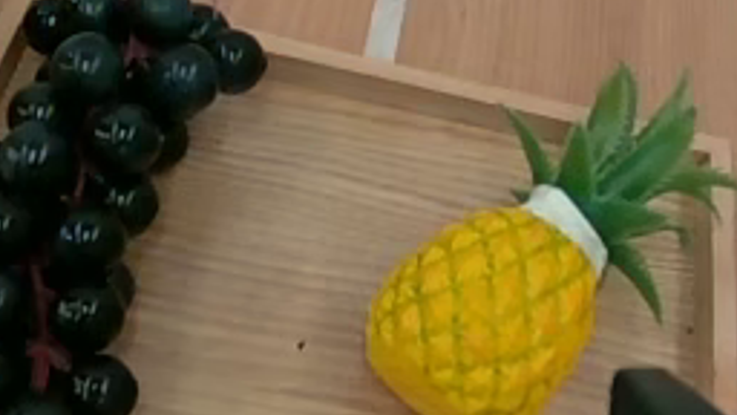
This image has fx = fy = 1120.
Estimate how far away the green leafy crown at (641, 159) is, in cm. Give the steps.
Real span ≈ 4.5 cm
Edge pixels: (582, 214), (694, 111)
Span in pixels = sqrt((694 - 582)^2 + (214 - 111)^2) = 152 px
Depth = focal length * real span / span in pixels = 1120 * 4.5 / 152 = 33.2 cm
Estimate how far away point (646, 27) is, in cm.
46.6
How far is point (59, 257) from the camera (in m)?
0.311
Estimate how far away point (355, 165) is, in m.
0.391
